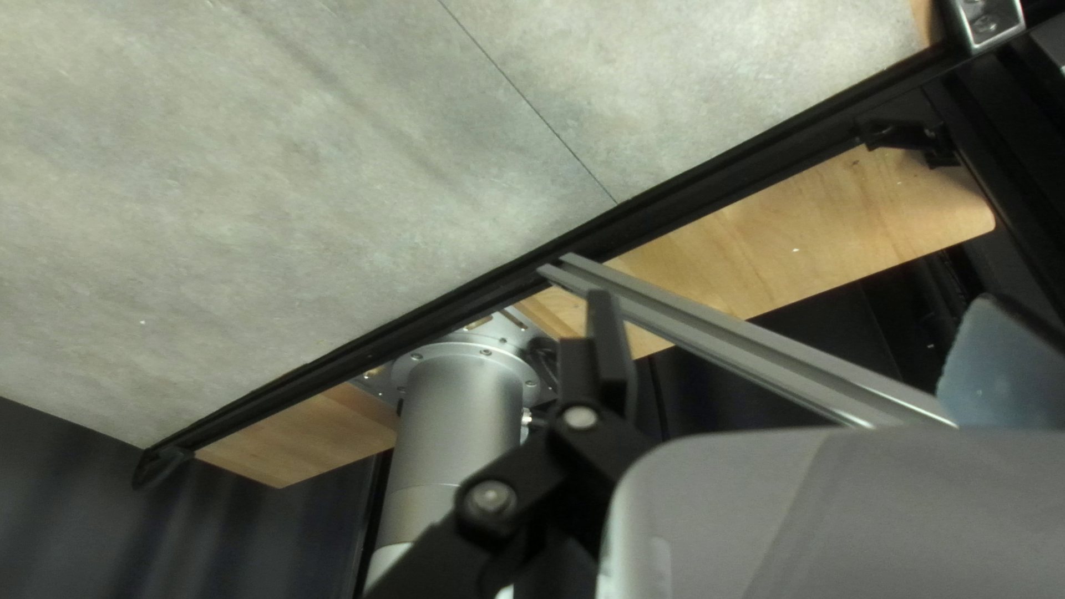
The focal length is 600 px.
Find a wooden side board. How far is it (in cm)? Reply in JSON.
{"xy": [765, 243], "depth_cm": 36.8}
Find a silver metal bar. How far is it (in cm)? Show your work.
Location: (720, 333)
Endpoints: (737, 373), (756, 325)
Size in pixels = √((756 - 737)² + (373 - 325)²) = 52 px
Actual size ≈ 2.2 cm
Distance = focal length × actual size / size in pixels = 600 × 2.2 / 52 = 25.4 cm
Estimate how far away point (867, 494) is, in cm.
7.3
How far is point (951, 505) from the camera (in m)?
0.071
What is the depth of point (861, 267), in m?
0.379
